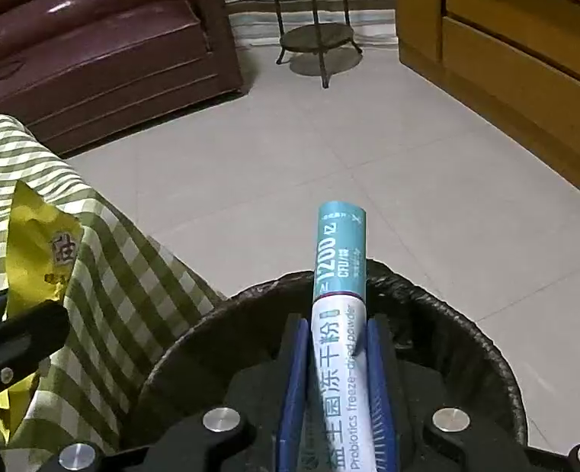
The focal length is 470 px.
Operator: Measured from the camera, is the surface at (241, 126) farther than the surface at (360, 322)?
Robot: yes
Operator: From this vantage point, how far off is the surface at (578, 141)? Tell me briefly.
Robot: Close to 93.2 centimetres.
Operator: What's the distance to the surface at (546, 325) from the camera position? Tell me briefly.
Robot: The depth is 77.4 centimetres.
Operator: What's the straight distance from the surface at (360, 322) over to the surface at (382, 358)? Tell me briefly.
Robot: Straight line: 1.9 centimetres.
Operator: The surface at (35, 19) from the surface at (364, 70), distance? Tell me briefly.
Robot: It's about 136.9 centimetres.
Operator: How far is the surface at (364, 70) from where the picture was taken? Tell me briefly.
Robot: It's 167.6 centimetres away.
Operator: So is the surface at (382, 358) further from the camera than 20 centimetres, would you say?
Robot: no
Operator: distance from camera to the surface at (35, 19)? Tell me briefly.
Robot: The surface at (35, 19) sits about 157.6 centimetres away.
